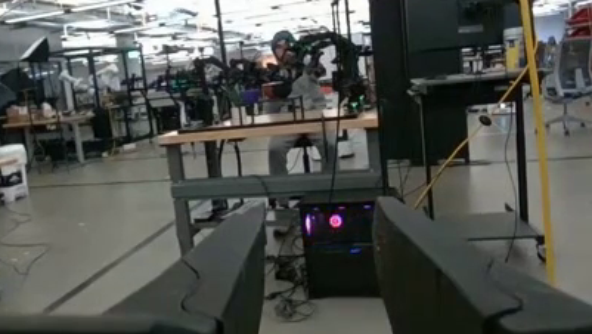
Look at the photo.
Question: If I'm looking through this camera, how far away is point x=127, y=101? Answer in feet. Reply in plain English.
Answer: Approximately 18.5 ft.

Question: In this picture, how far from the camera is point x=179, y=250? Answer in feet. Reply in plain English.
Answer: Estimated at 10.1 ft.

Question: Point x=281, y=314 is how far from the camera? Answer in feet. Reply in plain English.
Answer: Maybe 7.4 ft.

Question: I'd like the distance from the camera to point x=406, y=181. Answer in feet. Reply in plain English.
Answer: Point x=406, y=181 sits about 10.0 ft away.

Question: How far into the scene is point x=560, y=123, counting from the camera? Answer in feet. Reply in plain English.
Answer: Point x=560, y=123 sits about 18.3 ft away.

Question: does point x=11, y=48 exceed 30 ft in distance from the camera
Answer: no

